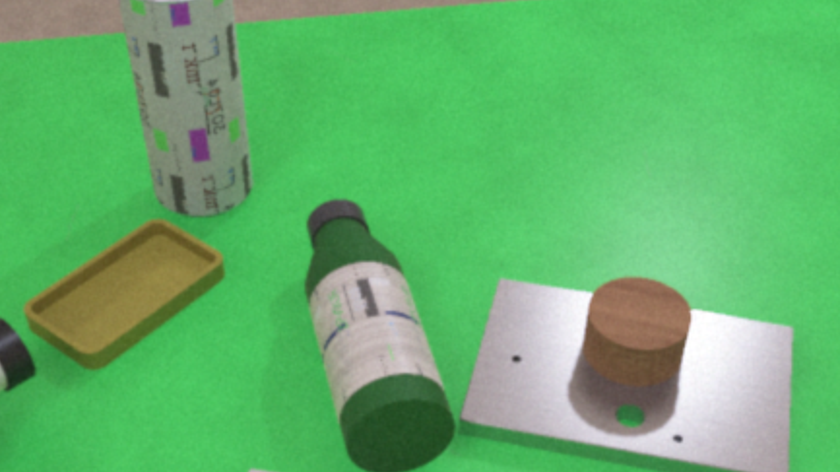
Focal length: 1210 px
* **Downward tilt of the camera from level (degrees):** 40
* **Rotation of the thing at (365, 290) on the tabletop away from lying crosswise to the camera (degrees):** 76
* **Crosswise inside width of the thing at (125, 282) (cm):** 4.6
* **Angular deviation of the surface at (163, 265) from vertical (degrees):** 90
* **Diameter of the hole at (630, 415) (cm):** 1.3
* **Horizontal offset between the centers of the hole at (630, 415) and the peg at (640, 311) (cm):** 4.2
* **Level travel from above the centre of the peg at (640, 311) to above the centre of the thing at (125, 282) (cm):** 24.8
